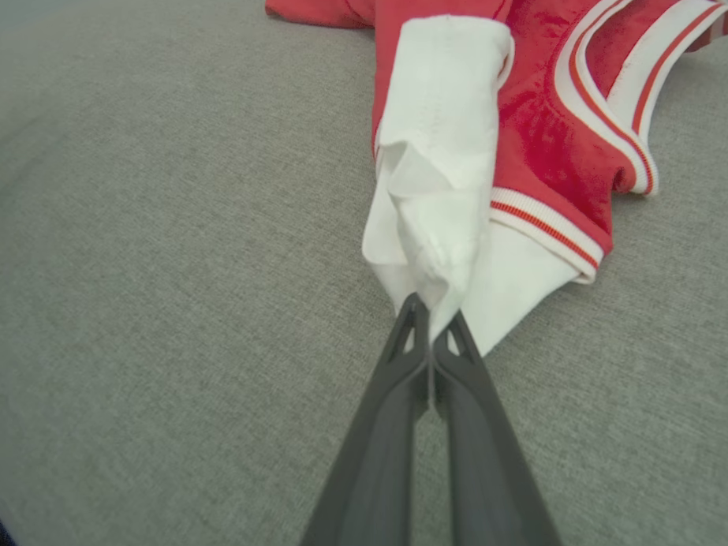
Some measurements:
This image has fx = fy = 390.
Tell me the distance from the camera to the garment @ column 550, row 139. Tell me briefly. 14.9cm, roughly.
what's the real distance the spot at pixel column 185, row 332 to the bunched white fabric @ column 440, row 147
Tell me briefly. 11.6cm or so.
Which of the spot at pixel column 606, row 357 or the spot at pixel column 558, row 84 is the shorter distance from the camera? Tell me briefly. I'd say the spot at pixel column 606, row 357.
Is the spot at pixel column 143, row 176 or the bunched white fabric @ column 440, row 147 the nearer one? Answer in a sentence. The bunched white fabric @ column 440, row 147 is nearer the lens.
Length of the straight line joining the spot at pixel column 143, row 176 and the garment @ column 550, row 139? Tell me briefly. That's roughly 20.0cm.
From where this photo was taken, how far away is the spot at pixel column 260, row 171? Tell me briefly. The spot at pixel column 260, row 171 sits about 19.8cm away.
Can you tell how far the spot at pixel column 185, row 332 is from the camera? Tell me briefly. Its depth is about 15.7cm.
